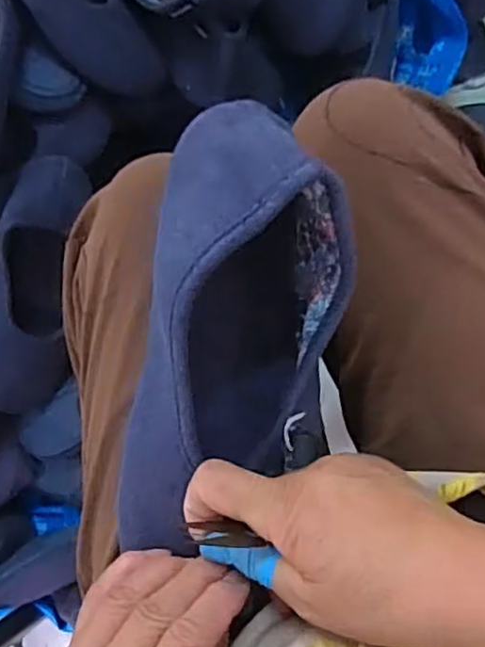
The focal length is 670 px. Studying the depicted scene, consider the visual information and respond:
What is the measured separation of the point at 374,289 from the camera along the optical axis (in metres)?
0.365

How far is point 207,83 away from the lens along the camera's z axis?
0.711 meters

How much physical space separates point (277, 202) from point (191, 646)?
0.187m

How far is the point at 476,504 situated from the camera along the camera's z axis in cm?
32.7

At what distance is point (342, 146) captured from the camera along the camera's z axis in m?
0.377

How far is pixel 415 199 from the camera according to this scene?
14.33 inches

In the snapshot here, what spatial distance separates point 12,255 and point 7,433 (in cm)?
21.9

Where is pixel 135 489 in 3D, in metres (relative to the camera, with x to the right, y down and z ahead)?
(-0.054, 0.085, 0.327)

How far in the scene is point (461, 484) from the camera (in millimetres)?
321

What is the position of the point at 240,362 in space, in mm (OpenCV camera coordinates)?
(-2, 22, 342)

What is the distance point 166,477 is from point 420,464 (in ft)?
0.459

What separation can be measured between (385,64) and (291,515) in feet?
2.231

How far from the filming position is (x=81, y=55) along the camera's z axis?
68.8cm

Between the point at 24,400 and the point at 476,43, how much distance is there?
25.96 inches

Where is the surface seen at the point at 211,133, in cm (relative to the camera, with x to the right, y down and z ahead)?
(-1.5, -8.1, 31.7)

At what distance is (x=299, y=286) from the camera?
1.175 feet

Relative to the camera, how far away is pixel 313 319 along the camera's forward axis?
13.08 inches

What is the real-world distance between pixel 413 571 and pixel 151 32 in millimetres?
600
